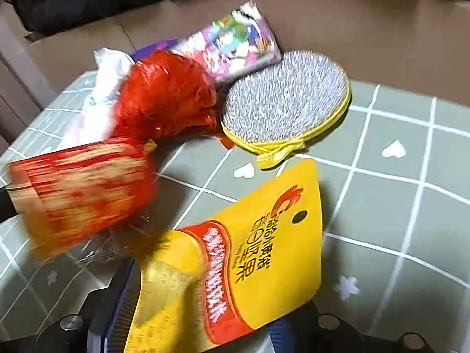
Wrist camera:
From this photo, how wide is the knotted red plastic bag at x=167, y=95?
7.6 centimetres
